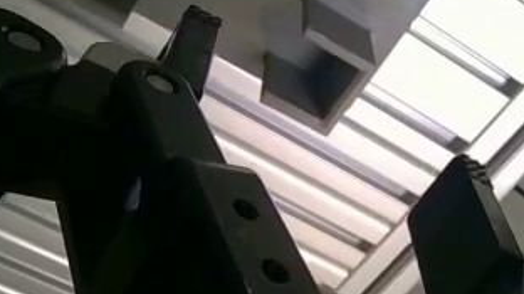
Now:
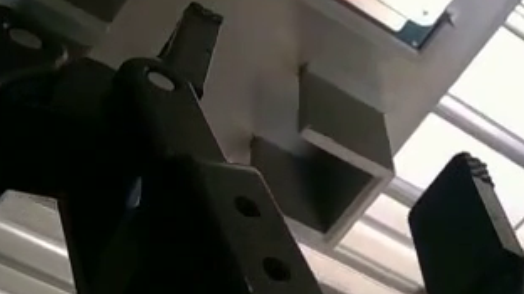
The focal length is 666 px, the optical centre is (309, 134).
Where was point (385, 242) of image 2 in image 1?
[372, 147]
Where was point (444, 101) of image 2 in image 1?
[417, 22]
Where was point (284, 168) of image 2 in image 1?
[290, 76]
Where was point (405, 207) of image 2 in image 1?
[388, 115]
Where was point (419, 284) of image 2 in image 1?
[401, 185]
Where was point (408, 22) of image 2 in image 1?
out of view
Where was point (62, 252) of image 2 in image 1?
hidden
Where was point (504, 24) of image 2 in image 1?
out of view
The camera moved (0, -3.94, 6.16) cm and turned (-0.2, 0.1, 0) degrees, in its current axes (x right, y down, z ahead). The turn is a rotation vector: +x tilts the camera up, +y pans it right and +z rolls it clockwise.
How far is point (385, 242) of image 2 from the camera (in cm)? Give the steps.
Same point in image 1: (372, 147)
Lens distortion: small
Without the rotation = (372, 147) rotated by (0.2, -0.1, 0) degrees = (371, 145)
Disparity in y = 145 - 242 = -97 px
Pixels from centre = 145 - 134 = 11 px
Depth = (focal length * move down - pixels from centre * move ahead) / disparity = (666 * (-3.94) - 11 * 6.16) / (-97) = (-2624.04 - 67.76) / (-97) = -2691.8 / (-97) = 27.8 cm
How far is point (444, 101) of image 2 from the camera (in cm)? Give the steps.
Same point in image 1: (417, 22)
Lens distortion: small
Without the rotation = (417, 22) rotated by (0.2, -0.1, 0) degrees = (416, 20)
Disparity in y = 20 - 101 = -81 px
Pixels from centre = 20 - 134 = -114 px
Depth = (focal length * move down - pixels from centre * move ahead) / disparity = (666 * (-3.94) - (-114) * 6.16) / (-81) = (-2624.04 - (-702.24)) / (-81) = -1921.8 / (-81) = 23.7 cm
